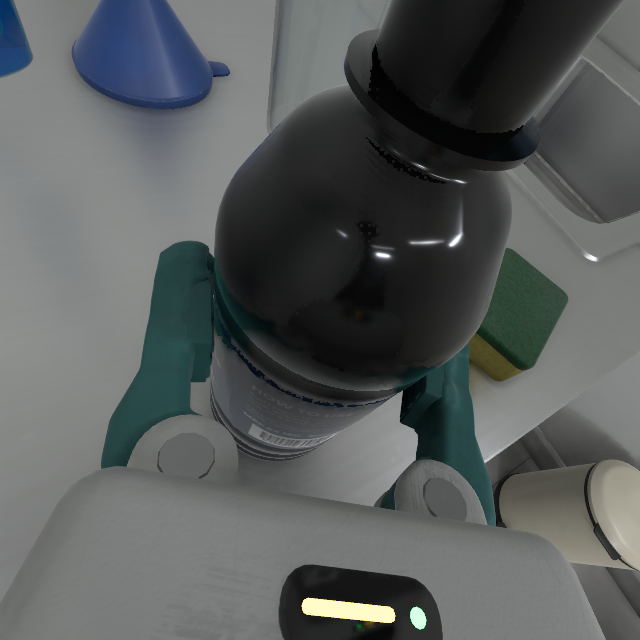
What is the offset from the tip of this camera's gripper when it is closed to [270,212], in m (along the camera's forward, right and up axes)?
(-0.064, -0.008, 0.012)

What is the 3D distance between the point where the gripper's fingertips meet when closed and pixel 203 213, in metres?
0.180

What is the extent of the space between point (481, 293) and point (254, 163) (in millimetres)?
48

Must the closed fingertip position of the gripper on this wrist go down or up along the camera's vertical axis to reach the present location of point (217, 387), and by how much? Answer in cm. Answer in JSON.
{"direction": "down", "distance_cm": 3.0}

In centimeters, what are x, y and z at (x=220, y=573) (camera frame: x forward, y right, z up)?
(3.8, -1.1, -2.7)

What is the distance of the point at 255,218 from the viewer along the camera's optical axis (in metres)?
0.062

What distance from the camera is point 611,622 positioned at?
42.99 inches

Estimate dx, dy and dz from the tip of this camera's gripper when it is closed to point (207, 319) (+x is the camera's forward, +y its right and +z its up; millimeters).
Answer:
(-34, -28, -6)

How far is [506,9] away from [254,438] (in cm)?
12.9

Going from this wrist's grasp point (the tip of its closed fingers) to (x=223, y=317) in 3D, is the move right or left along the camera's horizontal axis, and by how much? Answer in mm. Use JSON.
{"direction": "left", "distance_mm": 22}

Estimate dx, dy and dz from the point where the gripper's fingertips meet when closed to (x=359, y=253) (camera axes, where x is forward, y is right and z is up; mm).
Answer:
(-69, 6, 4)

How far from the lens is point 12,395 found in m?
0.177

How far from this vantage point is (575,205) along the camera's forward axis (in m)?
0.761

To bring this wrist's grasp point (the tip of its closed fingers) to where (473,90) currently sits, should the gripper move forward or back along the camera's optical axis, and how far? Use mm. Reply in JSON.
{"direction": "back", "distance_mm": 81}

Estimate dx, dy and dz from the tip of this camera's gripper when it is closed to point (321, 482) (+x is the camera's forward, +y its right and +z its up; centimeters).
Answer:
(7.3, 0.1, -9.6)

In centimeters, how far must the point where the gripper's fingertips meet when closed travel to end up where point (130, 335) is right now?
13.9

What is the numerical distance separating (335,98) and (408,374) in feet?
0.167

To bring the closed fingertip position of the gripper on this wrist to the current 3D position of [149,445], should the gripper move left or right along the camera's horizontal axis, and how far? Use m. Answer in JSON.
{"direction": "left", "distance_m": 0.029}

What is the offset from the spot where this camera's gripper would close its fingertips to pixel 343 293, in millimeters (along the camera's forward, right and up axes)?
(-66, 4, -2)

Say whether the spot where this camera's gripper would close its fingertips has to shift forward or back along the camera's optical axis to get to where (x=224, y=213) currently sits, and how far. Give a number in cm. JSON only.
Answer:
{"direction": "back", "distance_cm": 5.3}
